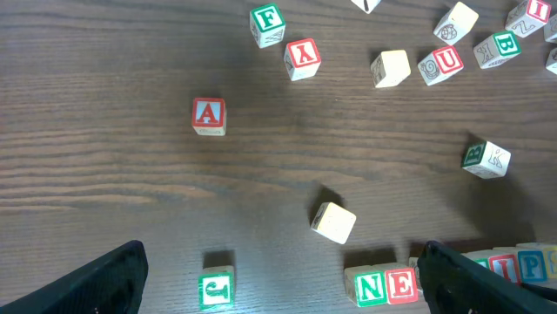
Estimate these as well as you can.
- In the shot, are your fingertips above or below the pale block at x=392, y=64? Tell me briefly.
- In the shot, the fingertips are below the pale block at x=392, y=64.
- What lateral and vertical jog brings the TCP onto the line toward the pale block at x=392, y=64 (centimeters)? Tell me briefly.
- You'd go 12.2 cm right and 2.7 cm up.
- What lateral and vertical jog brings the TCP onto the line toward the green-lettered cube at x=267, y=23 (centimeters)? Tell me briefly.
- You'd go 1.4 cm left and 6.8 cm up.
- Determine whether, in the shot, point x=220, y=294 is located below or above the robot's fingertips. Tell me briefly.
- In the shot, point x=220, y=294 is below the robot's fingertips.
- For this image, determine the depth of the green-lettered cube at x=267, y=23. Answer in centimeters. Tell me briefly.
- Depth: 30.2 cm.
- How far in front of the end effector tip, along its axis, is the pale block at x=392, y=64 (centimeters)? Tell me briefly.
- 25.1 cm or so.
